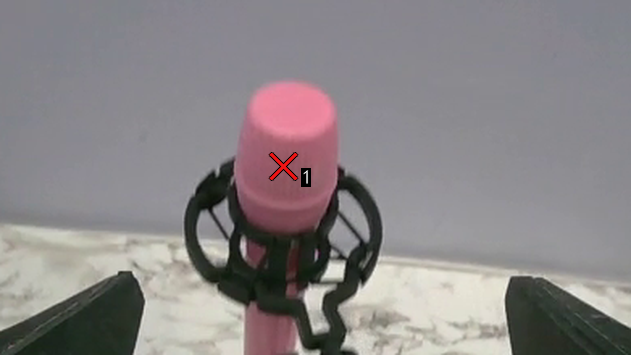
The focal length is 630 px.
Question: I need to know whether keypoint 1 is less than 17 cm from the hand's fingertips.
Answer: Yes

